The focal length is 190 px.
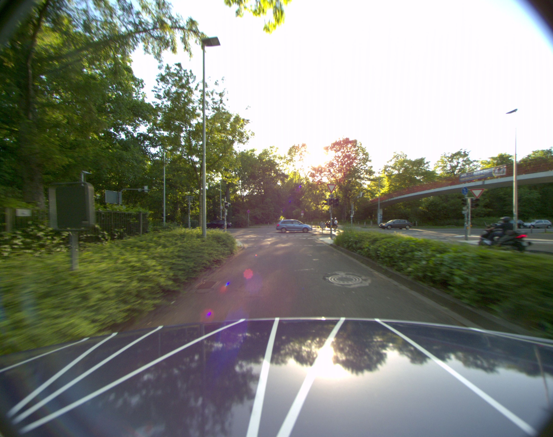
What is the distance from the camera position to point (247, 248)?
39.0ft

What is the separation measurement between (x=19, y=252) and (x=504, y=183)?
3322cm

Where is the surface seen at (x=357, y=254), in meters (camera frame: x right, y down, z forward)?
(3.05, 1.30, 7.40)

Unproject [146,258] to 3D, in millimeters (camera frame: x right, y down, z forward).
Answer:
(-3279, 937, 4846)

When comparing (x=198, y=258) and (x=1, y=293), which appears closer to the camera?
(x=1, y=293)

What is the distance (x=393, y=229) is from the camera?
26.9 m

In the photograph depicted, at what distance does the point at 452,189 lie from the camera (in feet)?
82.4

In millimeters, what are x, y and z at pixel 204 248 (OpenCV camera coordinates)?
(-2475, 954, 6559)

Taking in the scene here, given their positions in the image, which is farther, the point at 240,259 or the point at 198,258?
the point at 240,259

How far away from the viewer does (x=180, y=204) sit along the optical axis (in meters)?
49.5

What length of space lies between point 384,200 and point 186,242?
45.1 meters

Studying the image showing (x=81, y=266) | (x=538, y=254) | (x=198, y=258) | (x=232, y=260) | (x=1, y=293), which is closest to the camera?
(x=1, y=293)

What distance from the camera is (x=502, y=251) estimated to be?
890cm

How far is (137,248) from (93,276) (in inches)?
91.4

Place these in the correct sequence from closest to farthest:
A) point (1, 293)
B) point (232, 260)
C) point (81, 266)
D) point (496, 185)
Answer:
point (1, 293) → point (81, 266) → point (232, 260) → point (496, 185)

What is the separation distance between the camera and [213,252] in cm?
674

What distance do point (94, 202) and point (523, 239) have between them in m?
53.6

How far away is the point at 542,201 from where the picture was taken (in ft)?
127

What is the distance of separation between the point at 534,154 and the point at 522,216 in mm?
23975

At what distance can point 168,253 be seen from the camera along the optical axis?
5.19 meters

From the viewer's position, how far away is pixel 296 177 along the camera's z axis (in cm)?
7472

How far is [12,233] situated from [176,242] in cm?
452

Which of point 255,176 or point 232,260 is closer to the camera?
point 232,260
